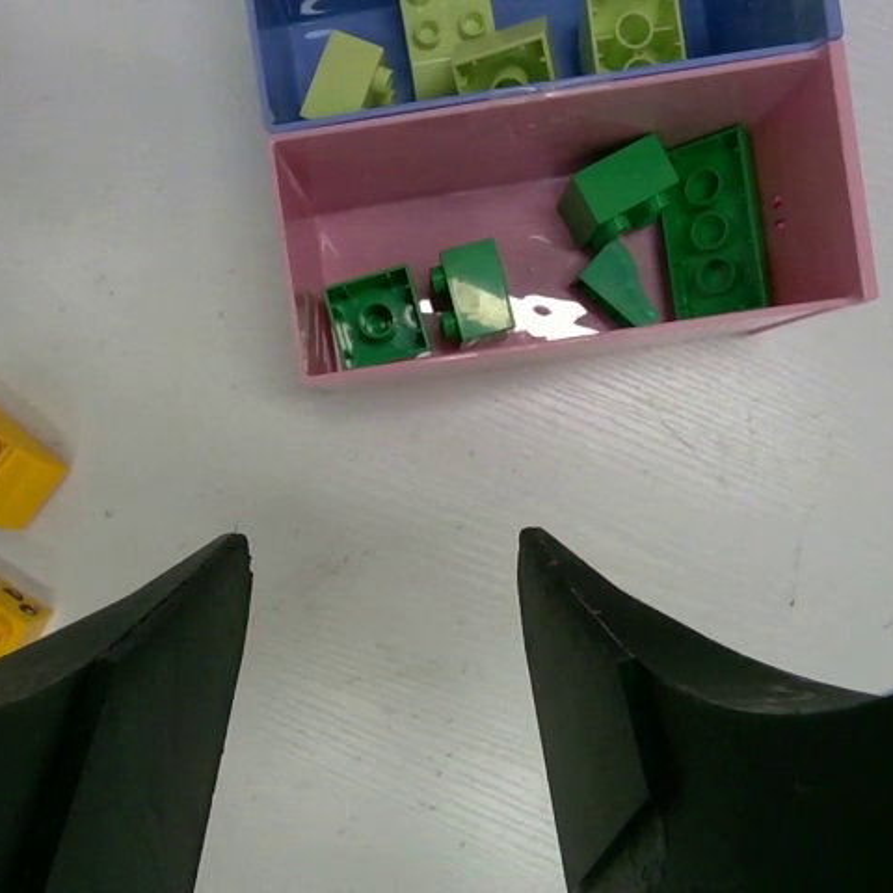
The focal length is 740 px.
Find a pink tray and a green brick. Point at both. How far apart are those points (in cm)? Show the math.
Pink tray: pixel (382, 194), depth ≈ 27.1 cm
Green brick: pixel (713, 231), depth ≈ 26.3 cm
Gap in the image plane ≈ 12.0 cm
Depth gap = 27.1 - 26.3 = 0.8 cm
Straight-line distance = sqrt(gap in the image plane^2 + depth gap^2) = sqrt(12.0^2 + 0.8^2) = 12.0 cm
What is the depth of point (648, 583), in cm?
28.5
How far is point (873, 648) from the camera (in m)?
0.282
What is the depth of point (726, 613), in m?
0.284
